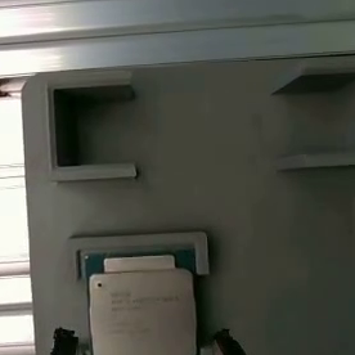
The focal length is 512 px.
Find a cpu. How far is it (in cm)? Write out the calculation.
Location: (142, 318)
Edges: (89, 310), (196, 306)
Size in the image = sqrt((196 - 89)^2 + (310 - 306)^2) = 107 px
Physical size: about 4.3 cm
Depth = focal length * physical size / size in the image = 512 * 4.3 / 107 = 20.6 cm
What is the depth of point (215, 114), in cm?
21.9
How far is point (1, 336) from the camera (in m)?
0.229
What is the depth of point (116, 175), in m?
0.185
